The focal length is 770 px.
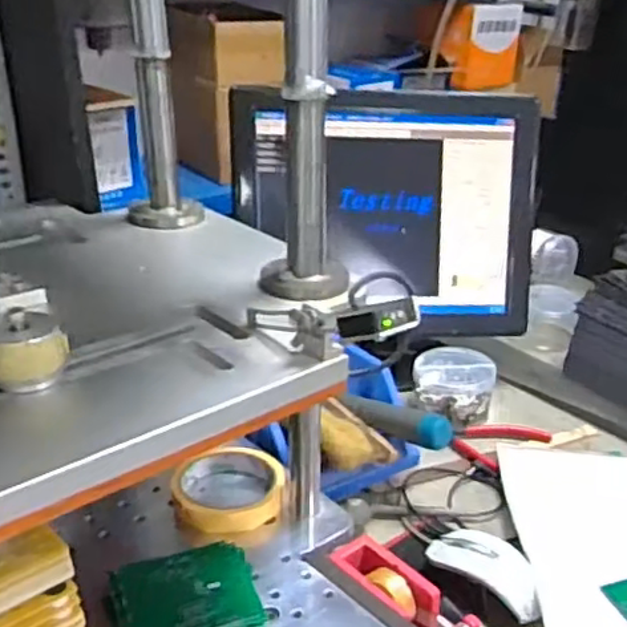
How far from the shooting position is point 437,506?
2.491 ft

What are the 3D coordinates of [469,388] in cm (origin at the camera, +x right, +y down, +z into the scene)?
(18.2, 8.8, 88.1)

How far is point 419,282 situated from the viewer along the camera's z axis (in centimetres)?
92.6

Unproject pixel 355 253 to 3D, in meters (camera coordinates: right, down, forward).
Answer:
(0.051, -0.067, 0.923)

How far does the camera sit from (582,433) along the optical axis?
2.808ft

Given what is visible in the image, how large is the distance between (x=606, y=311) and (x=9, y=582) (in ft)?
2.549

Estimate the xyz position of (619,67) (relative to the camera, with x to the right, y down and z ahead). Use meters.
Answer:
(0.462, -0.364, 1.193)

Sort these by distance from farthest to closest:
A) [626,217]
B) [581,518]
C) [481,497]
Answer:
[626,217], [481,497], [581,518]

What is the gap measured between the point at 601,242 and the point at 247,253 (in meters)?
0.777

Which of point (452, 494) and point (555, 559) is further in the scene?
point (452, 494)

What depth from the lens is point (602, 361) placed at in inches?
37.75

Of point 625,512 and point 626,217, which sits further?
point 626,217

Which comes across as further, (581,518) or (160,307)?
(581,518)

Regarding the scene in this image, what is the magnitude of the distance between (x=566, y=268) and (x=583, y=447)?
1.422 feet

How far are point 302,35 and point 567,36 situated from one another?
2.656ft

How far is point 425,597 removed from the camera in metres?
0.550

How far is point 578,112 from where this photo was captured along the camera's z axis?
1.285 metres

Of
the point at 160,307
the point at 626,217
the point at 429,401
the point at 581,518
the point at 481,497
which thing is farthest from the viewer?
the point at 626,217

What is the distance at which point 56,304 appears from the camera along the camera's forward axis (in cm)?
50.5

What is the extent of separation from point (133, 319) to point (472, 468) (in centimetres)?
44.6

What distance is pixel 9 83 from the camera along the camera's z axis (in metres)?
0.719

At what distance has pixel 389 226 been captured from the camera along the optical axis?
0.918m

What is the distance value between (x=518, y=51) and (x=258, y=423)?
2.266 m
